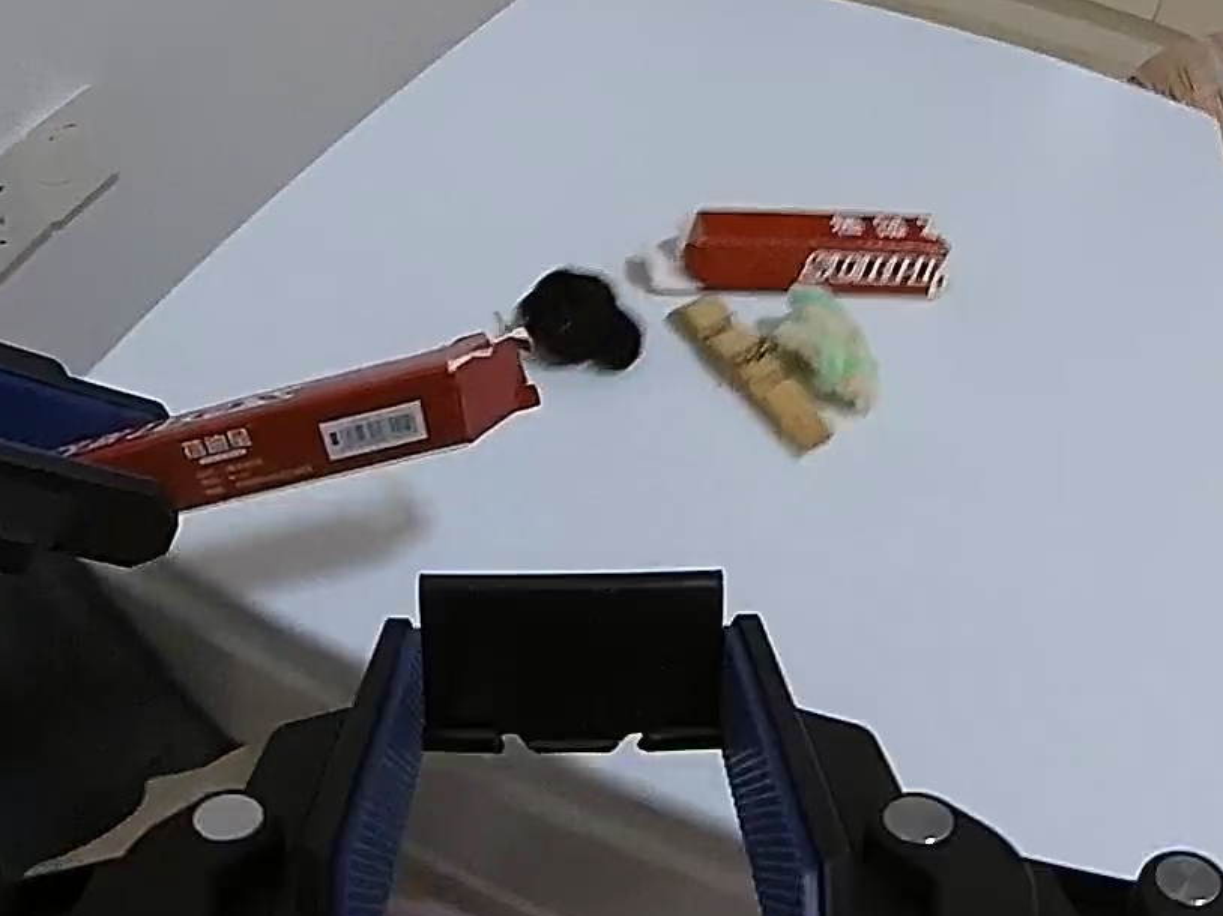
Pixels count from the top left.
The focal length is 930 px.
Query: Working up from the photo's lower edge, would the green wad be met later than the socket?
Result: no
Query: If a sheet slid horizontally across the camera's lens and covered the green wad before the black fuzzy ball, which side did it come in from, left or right?
Result: right
Query: To centre the socket by extending the frame, which side should I extend, left or right?
Result: left
Query: When swapping the green wad and the socket, which object travels toward the right of the frame: the socket or the green wad?
Result: the socket
